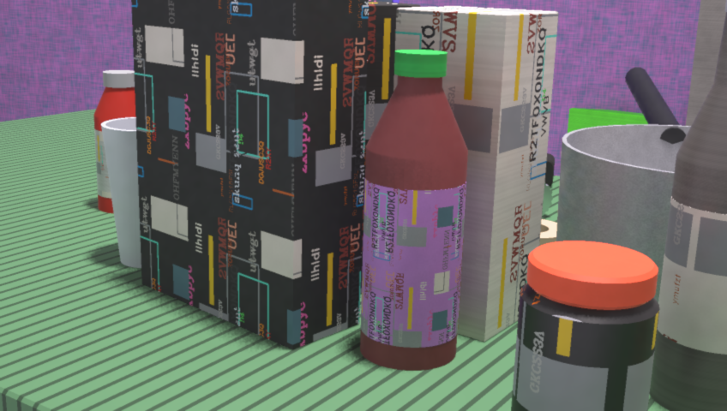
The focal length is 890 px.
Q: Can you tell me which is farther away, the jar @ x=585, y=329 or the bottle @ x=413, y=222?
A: The bottle.
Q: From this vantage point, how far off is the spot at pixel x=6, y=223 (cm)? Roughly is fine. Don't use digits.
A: Eighty centimetres.
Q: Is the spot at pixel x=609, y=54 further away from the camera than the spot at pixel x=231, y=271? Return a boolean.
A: True
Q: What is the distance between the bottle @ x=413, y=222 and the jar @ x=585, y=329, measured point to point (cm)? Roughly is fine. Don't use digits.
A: Fourteen centimetres.
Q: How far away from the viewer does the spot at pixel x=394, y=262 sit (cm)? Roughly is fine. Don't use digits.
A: Fifty-one centimetres.
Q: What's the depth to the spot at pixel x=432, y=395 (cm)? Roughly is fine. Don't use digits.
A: Fifty centimetres.
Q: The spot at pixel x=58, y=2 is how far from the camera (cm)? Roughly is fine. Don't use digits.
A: Three hundred twenty-seven centimetres.
